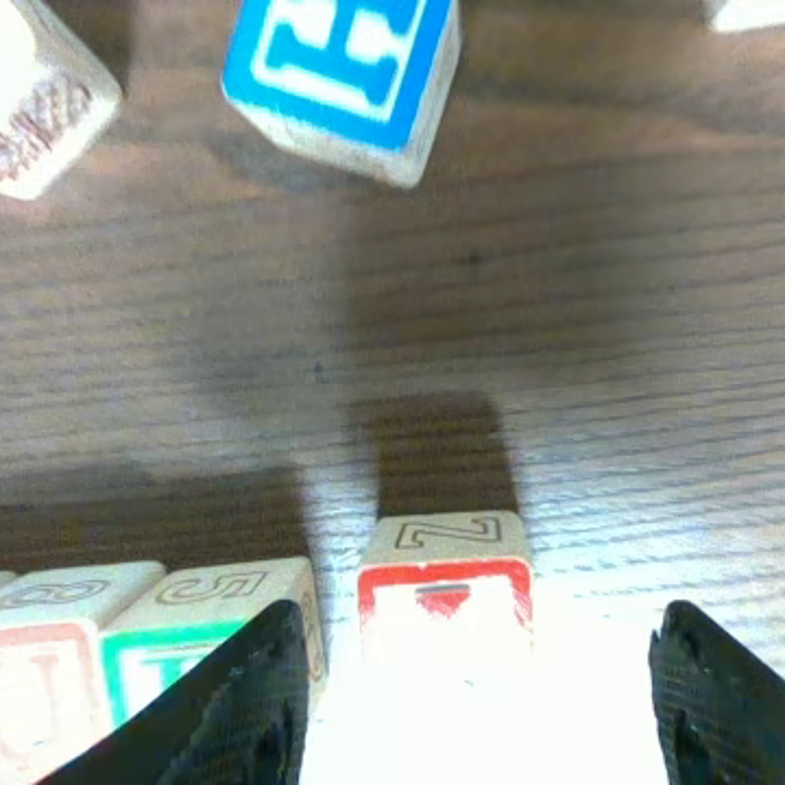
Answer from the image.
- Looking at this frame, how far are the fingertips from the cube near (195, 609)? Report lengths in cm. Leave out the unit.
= 5.7
